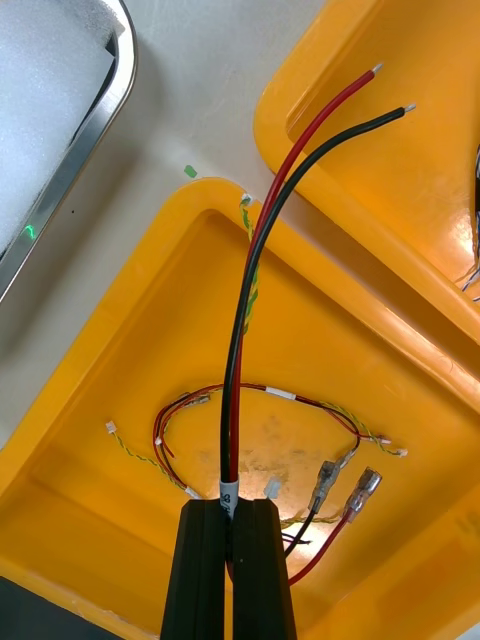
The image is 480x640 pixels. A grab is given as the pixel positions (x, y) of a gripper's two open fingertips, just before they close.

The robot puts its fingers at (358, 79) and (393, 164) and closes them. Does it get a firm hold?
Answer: Yes

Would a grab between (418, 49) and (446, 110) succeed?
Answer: No

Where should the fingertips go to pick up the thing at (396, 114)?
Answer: [[352, 98], [383, 155]]

